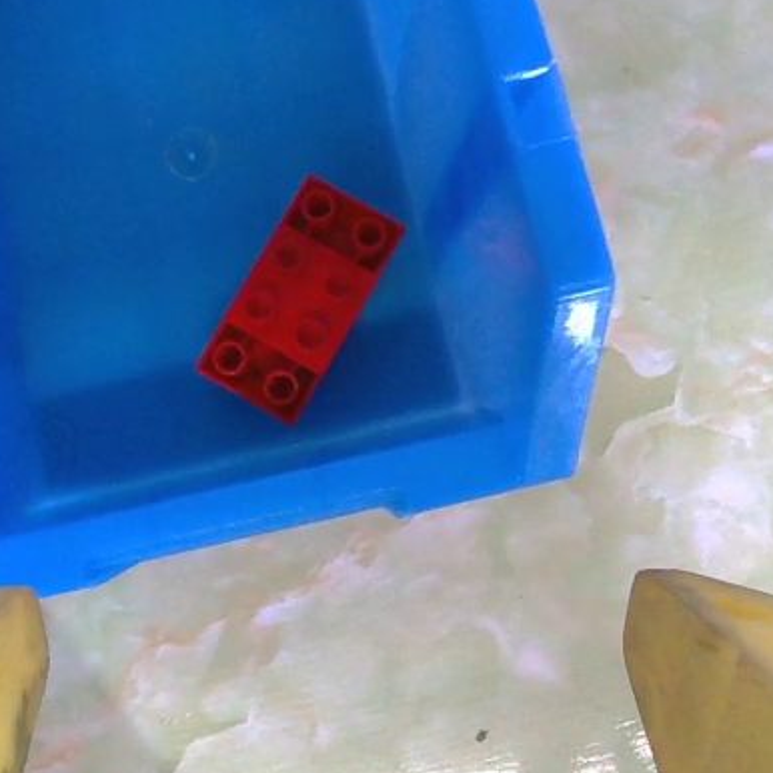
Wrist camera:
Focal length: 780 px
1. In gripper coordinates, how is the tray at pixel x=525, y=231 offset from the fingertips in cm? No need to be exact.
right 3; up 3; forward 5
